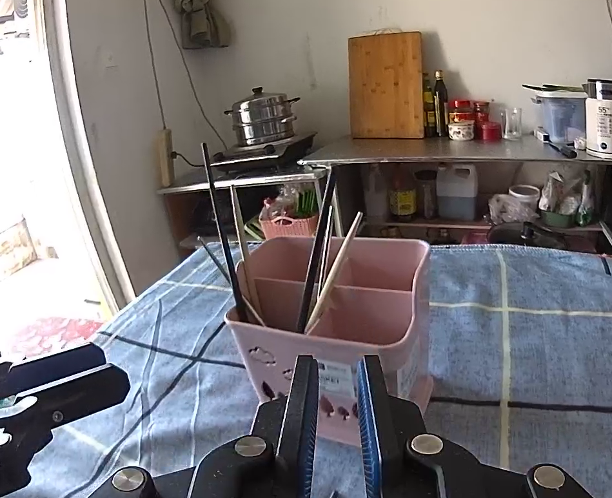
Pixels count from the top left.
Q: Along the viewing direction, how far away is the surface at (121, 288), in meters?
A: 1.50 m
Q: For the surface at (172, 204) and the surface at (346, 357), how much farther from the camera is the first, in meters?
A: 1.35 m
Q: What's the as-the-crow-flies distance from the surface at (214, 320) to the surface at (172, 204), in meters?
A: 1.23 m
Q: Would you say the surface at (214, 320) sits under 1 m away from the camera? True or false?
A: True
